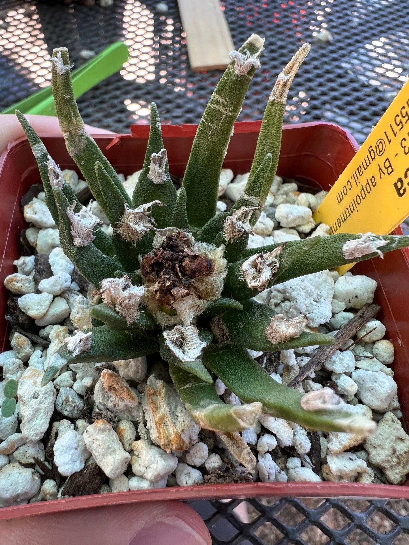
Checking: how far is the perlite pebble at (374, 388) from my camera right now? (in cm) Round it.
10 cm
How far away does the white woolly tuft at (137, 222) sit from the point where this was shot? (in cm) Round it.
9 cm
